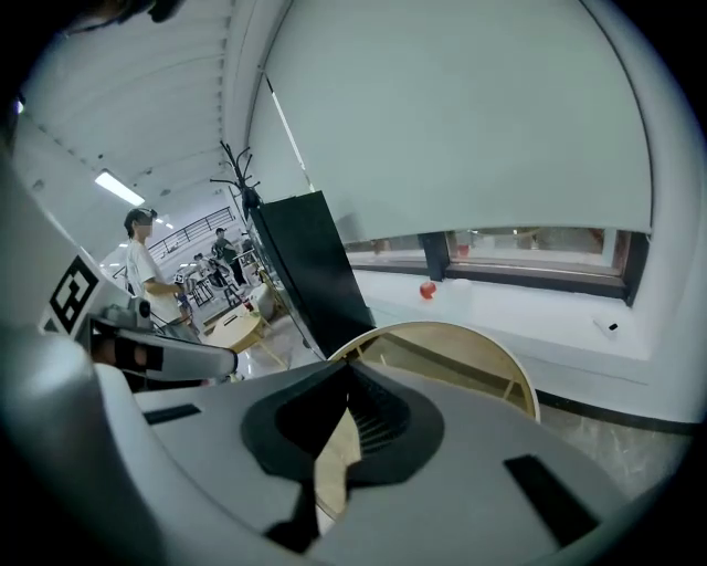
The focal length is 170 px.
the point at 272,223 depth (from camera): 706 mm
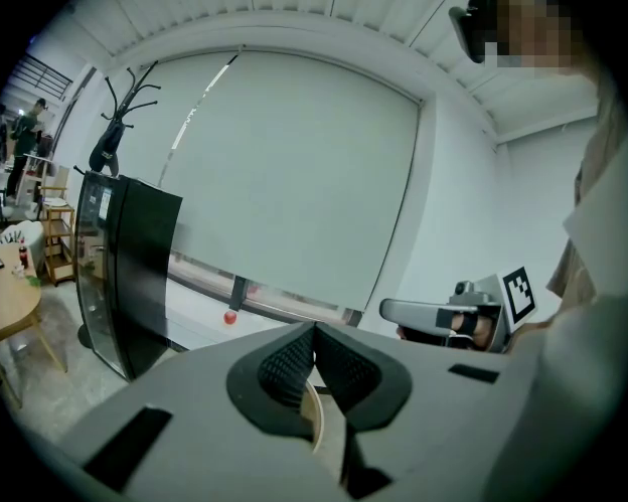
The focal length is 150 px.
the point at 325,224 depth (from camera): 945 mm
